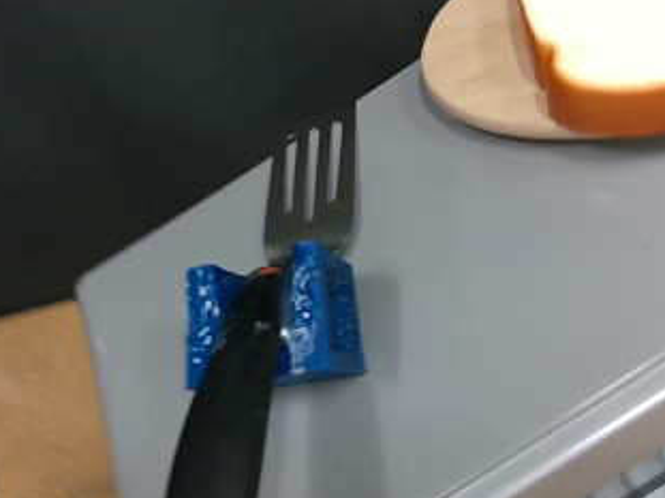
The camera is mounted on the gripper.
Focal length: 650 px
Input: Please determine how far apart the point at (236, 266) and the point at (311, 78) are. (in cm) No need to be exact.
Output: Roughly 24 centimetres.
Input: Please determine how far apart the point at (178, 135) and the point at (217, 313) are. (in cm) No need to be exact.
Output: Roughly 33 centimetres.
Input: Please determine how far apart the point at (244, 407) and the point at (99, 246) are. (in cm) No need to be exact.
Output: Roughly 47 centimetres.
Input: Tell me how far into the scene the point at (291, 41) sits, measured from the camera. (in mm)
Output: Approximately 454 millimetres.
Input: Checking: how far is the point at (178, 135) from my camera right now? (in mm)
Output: About 510 millimetres.
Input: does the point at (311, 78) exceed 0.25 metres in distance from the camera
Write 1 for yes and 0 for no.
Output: 1
